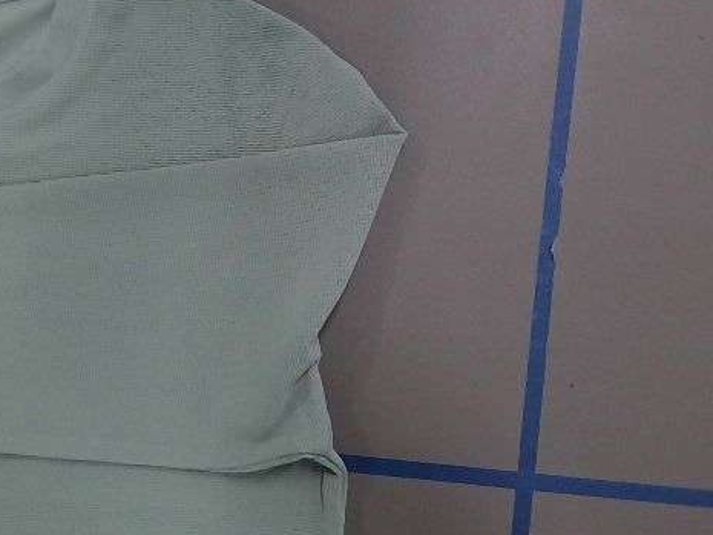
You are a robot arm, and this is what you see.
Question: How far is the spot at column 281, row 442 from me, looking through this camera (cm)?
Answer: Depth: 39.0 centimetres.

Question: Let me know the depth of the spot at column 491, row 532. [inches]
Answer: Depth: 15.7 inches.

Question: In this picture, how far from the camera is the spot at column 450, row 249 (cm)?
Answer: I'd estimate 40.8 centimetres.

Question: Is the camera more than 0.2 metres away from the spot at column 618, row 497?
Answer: Yes.

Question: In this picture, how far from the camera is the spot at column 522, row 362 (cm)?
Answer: It's roughly 40.3 centimetres from the lens.

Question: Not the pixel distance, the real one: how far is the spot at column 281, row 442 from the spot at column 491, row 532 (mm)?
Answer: About 131 millimetres apart.

